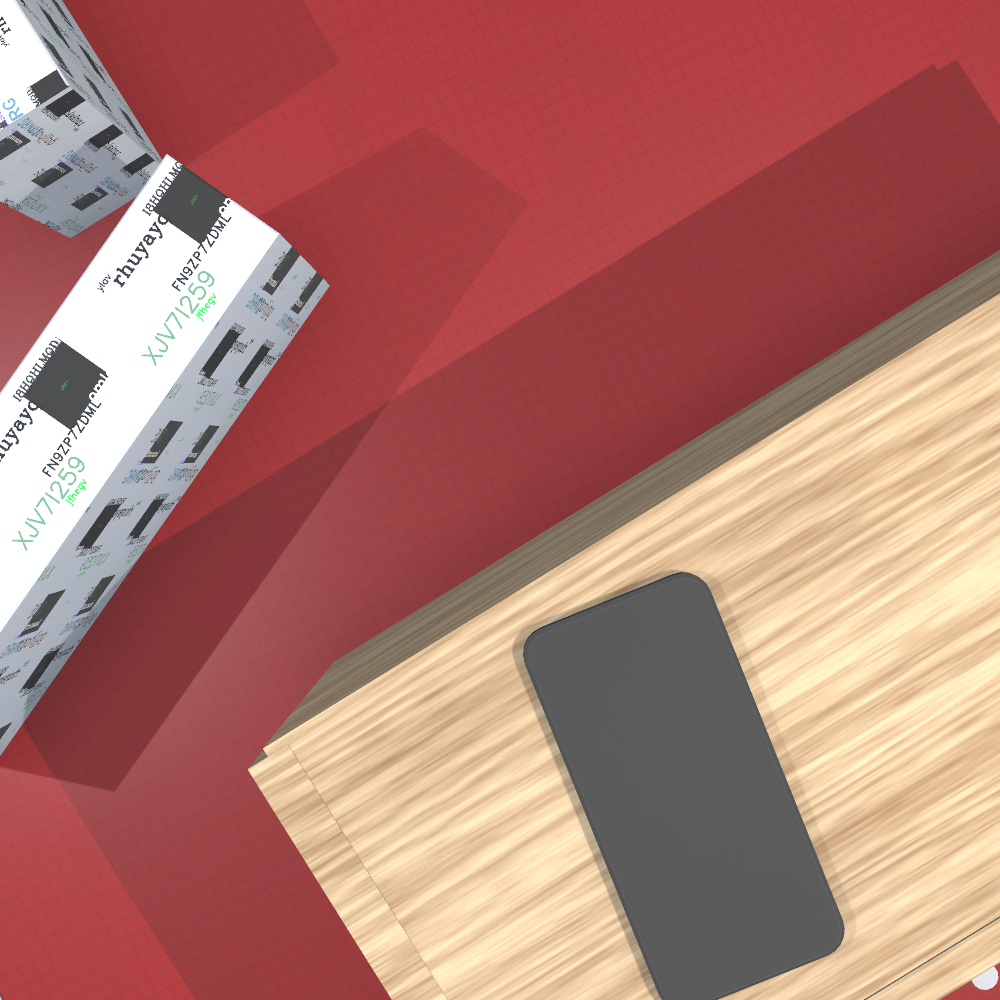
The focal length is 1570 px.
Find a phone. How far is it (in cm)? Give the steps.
Pixel: (683, 790)
Opposite edges: (607, 601), (760, 982)
Size in the image = sqrt((760 - 607)**2 + (982 - 601)**2) = 411 px
Real size ~ 14.7 cm
Distance = focal length * real size / size in the image = 1570 * 14.7 / 411 = 56.2 cm
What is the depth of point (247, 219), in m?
0.621
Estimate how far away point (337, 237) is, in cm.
80.8
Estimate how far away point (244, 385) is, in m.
0.769
